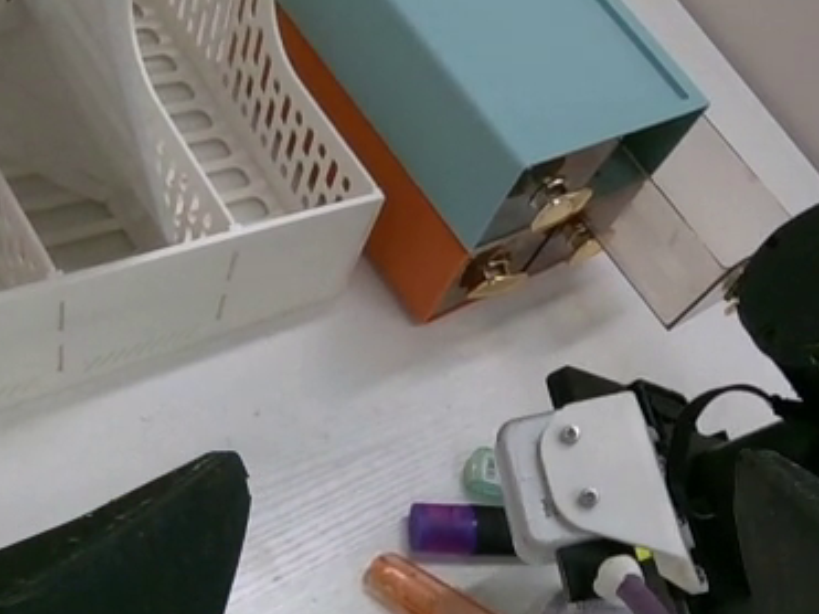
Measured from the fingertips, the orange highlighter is 29.4 cm away.
